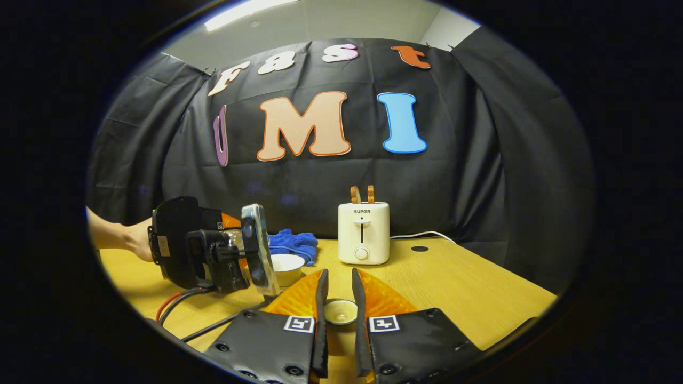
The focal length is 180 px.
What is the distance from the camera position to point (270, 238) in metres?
0.482

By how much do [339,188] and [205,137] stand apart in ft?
2.814

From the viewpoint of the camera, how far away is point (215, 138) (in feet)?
2.166

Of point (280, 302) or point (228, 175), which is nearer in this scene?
point (280, 302)

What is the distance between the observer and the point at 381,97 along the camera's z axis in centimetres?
57.1

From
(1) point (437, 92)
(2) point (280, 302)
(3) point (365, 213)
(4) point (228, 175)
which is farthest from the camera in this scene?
(4) point (228, 175)

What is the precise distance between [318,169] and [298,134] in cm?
18.0

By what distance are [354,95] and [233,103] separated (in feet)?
2.090

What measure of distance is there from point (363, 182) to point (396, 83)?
53.1 cm

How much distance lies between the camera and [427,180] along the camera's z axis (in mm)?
560

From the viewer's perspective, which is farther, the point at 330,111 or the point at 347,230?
the point at 330,111

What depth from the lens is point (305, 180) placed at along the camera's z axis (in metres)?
0.634

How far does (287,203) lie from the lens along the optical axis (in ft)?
2.155

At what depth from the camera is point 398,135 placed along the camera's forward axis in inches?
22.45

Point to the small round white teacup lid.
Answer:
(340, 312)

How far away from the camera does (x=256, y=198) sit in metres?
0.669

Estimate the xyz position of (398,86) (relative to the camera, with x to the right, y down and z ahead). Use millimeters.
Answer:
(241, -538, 559)

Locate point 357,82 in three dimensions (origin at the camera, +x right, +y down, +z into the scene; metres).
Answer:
(0.064, -0.559, 0.577)
